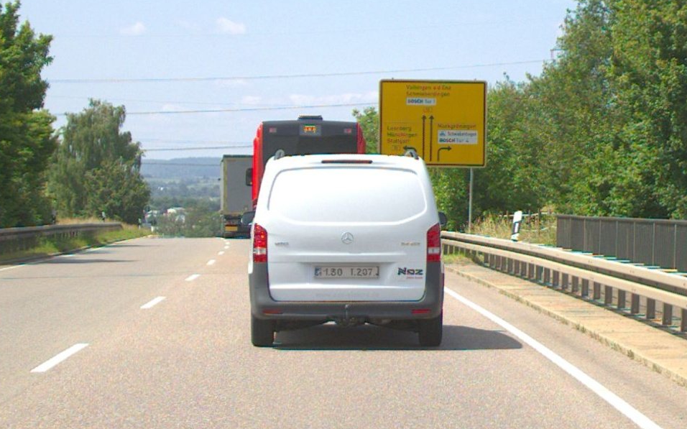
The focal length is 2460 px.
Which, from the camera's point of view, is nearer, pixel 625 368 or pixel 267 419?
pixel 267 419

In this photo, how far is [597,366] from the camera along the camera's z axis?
21.2m

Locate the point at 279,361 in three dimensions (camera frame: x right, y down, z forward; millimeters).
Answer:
(-566, 1294, 21864)

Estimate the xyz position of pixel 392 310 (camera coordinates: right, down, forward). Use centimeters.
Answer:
(45, 88, 2256)

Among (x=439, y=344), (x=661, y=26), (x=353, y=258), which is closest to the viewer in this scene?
(x=353, y=258)

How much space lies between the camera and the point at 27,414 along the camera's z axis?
16813 millimetres

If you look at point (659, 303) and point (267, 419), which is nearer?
point (267, 419)

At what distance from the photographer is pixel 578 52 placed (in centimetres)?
6732

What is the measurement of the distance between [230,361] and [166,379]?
210 centimetres

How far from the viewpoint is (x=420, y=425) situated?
15.8m

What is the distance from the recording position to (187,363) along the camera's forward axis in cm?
2158

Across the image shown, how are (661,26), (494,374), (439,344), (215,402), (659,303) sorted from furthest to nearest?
(661,26) → (659,303) → (439,344) → (494,374) → (215,402)

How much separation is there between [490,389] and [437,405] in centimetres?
147

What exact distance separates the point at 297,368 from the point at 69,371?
191 cm

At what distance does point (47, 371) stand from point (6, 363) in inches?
52.6

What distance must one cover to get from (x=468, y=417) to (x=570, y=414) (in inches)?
28.4

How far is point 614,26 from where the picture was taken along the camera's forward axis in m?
65.4

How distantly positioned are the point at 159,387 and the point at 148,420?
9.64 ft

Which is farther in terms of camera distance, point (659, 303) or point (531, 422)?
point (659, 303)

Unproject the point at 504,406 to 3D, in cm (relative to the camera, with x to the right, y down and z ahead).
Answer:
(113, 134, 1734)

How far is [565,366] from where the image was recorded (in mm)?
21298

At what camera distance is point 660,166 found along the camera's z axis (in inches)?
2173

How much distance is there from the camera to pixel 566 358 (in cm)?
2226
